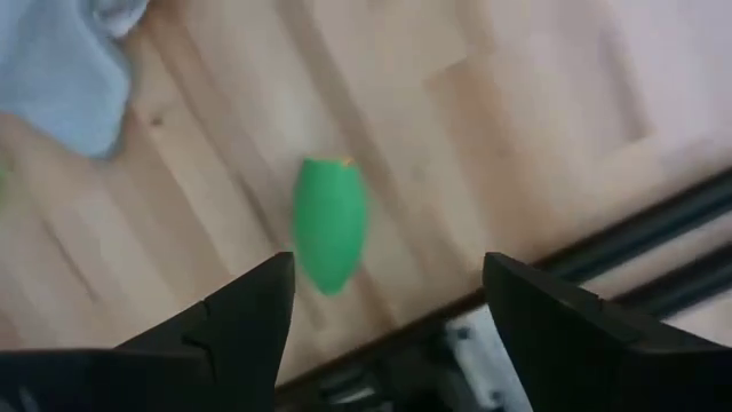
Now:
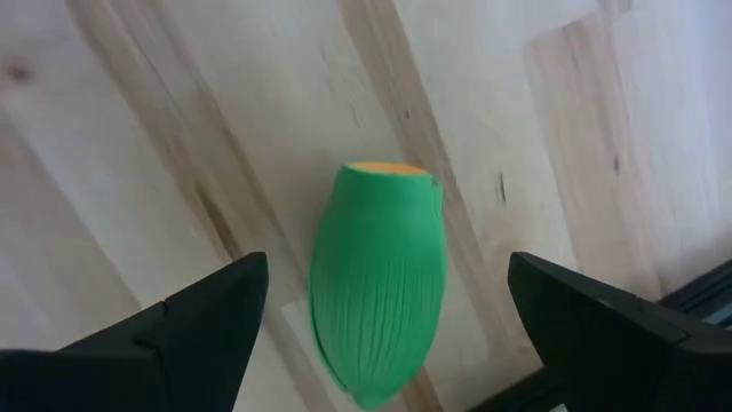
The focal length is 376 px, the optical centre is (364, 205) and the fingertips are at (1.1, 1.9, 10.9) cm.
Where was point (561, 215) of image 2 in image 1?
[466, 190]
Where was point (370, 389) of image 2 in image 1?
[329, 284]
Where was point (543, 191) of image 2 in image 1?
[451, 174]
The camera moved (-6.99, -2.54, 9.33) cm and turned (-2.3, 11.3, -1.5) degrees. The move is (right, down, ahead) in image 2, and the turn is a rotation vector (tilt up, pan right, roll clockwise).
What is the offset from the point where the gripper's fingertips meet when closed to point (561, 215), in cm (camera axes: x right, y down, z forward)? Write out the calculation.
In image 1: (466, 190)
Lens distortion: small
Corrected for the turn = (466, 190) rotated by (2.3, -11.3, 1.5) degrees = (390, 177)
Disparity in x = 390 − 561 = -171 px
Pixels from centre = 390 − 364 = 26 px
Depth = (focal length × move right − pixels from centre × move ahead) / disparity = (376 × (-6.99) − 26 × 9.33) / (-171) = (-2628.24 − 242.58) / (-171) = -2870.82 / (-171) = 16.8 cm
Right of the camera = (x − centre x) × depth / focal length = (561 − 364) × 16.8 / 376 = 8.8 cm
Down from the camera = (y − centre y) × depth / focal length = (215 − 205) × 16.8 / 376 = 0.4 cm
Offset = (right, down, depth) − fingertips = (8.8, 0.4, 16.8) − (1.1, 1.9, 10.9) = (7.7, -1.5, 5.9) cm
Between the fingers? no
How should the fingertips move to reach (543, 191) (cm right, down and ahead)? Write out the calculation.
In image 1: (451, 174)
Lens distortion: small
Corrected for the turn = (451, 174) rotated by (2.3, -11.3, 1.5) degrees = (376, 161)
Disparity in x = 376 − 543 = -167 px
Pixels from centre = 376 − 364 = 12 px
Depth = (focal length × move right − pixels from centre × move ahead) / disparity = (376 × (-6.99) − 12 × 9.33) / (-167) = (-2628.24 − 111.96) / (-167) = -2740.2 / (-167) = 16.4 cm
Right of the camera = (x − centre x) × depth / focal length = (543 − 364) × 16.4 / 376 = 7.8 cm
Down from the camera = (y − centre y) × depth / focal length = (191 − 205) × 16.4 / 376 = -0.6 cm
Offset = (right, down, depth) − fingertips = (7.8, -0.6, 16.4) − (1.1, 1.9, 10.9) = (6.7, -2.5, 5.5) cm
Between the fingers? no
